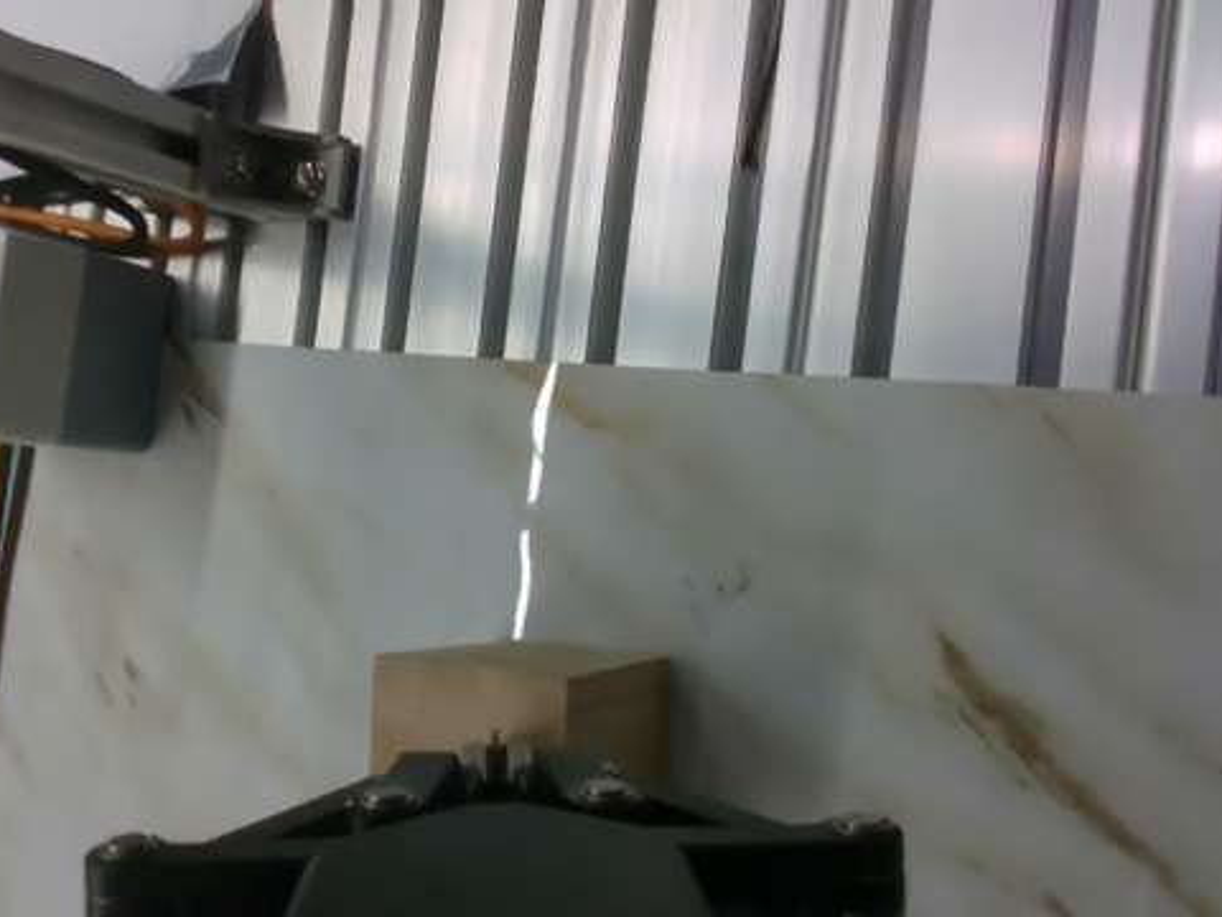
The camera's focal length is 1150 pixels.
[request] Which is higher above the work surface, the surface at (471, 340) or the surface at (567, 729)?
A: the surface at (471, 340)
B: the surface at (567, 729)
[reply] B
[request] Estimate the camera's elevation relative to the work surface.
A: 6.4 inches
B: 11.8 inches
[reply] B
